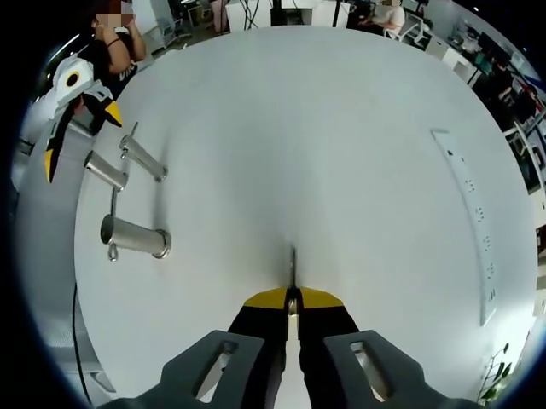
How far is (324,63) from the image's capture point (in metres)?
0.213

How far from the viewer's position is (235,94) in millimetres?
187

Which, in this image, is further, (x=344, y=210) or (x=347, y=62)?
(x=347, y=62)

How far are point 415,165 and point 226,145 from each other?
0.198 metres

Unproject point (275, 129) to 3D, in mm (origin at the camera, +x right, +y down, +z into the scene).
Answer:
(-8, -77, 166)

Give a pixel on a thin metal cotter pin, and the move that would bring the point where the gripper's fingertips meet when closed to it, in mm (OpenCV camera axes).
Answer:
(293, 266), offset (3, -20, 2)

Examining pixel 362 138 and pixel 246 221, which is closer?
pixel 246 221

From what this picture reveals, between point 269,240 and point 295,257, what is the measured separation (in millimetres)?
23

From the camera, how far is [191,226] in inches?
5.42

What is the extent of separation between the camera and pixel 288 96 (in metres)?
0.182

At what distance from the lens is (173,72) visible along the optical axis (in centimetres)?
22.9

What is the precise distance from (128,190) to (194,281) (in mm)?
136

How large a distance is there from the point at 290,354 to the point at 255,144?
0.601 ft

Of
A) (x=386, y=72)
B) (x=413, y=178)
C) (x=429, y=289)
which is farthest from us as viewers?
(x=386, y=72)

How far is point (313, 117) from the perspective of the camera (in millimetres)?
171

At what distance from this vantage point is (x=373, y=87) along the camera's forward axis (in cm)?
19.5

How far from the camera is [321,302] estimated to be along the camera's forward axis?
0.288 feet

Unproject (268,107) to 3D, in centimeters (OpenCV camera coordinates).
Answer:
(-1.7, -11.1, 17.6)
